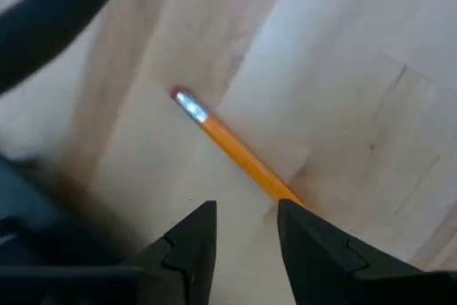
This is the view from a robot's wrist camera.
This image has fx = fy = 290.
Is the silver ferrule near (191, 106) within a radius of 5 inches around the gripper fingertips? Yep
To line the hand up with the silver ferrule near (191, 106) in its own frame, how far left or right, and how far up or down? 1.0 inches left, then 1.4 inches up
